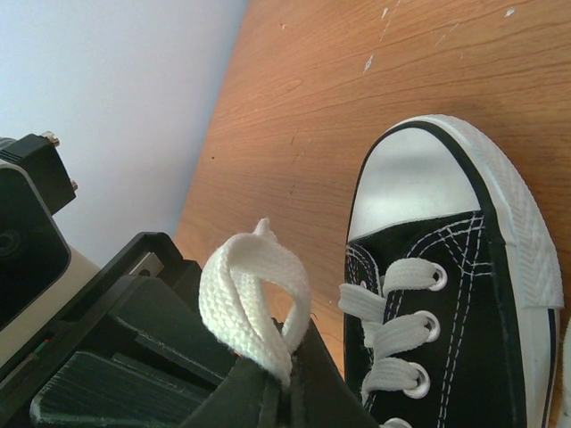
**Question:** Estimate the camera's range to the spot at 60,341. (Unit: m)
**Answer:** 0.111 m

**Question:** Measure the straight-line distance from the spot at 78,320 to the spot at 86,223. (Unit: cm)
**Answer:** 55.9 cm

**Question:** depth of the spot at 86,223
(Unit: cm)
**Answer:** 60.9 cm

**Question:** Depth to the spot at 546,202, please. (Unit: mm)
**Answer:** 131 mm

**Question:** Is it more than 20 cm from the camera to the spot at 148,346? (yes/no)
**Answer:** no

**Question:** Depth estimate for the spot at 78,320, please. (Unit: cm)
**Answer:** 12.4 cm

